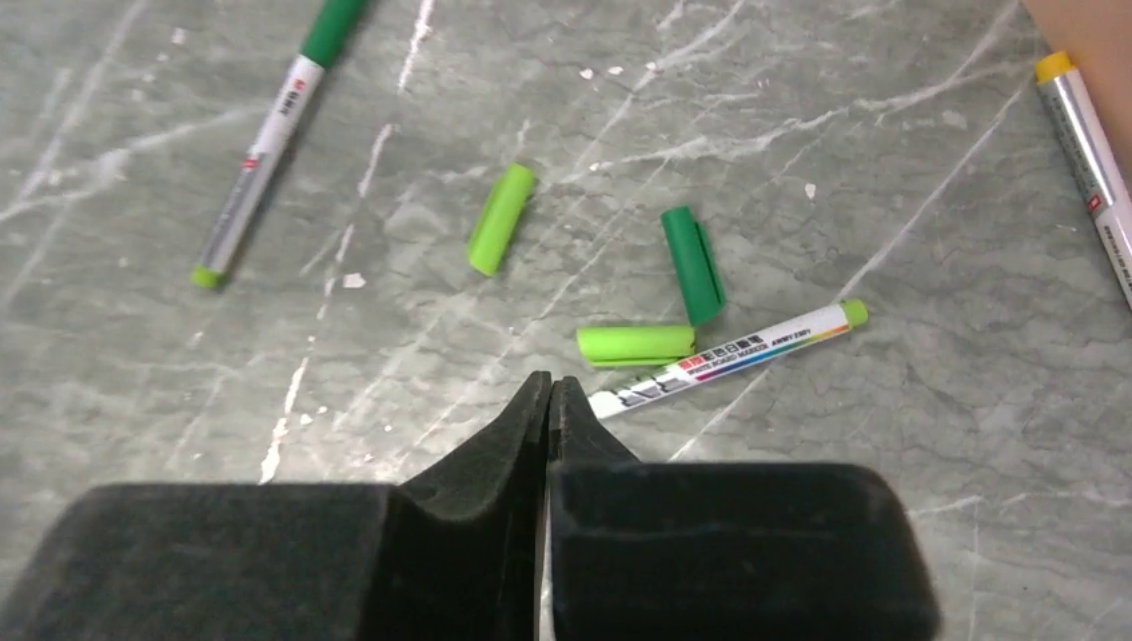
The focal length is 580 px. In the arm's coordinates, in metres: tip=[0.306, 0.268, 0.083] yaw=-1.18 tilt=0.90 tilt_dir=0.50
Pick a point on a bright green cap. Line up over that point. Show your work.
Bright green cap: at (855, 310)
Spot straight below the gripper: (589, 371)
Error right in the image ≈ 0.094 m
Error up in the image ≈ 0.022 m
Image right, in the arm's axes = (cos(yaw), sin(yaw)) = (cos(-1.18), sin(-1.18)) = (0.381, -0.925)
Image up, in the arm's axes = (-sin(yaw), cos(yaw)) = (0.925, 0.381)
Move = error right × image right + error up × image up = 0.094 × (0.381, -0.925) + 0.022 × (0.925, 0.381) = (0.056, -0.079) m
Target = tip + move = (0.306, 0.268) + (0.056, -0.079) = (0.362, 0.189) m
Length of the move = √(0.056² + (-0.079)²) = 0.097 m
Lined up before moving (within 0.02 m)? 0.097 ≥ 0.02, so no
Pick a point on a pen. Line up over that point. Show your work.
Pen: at (252, 172)
Spot straight below the gripper: (589, 371)
Error right in the image ≈ -0.131 m
Error up in the image ≈ 0.078 m
Image right, in the arm's axes = (cos(yaw), sin(yaw)) = (cos(-1.18), sin(-1.18)) = (0.381, -0.925)
Image up, in the arm's axes = (-sin(yaw), cos(yaw)) = (0.925, 0.381)
Move = error right × image right + error up × image up = -0.131 × (0.381, -0.925) + 0.078 × (0.925, 0.381) = (0.022, 0.151) m
Target = tip + move = (0.306, 0.268) + (0.022, 0.151) = (0.328, 0.419) m
Length of the move = √(0.022² + 0.151²) = 0.153 m
Lined up before moving (within 0.02 m)? 0.153 ≥ 0.02, so no
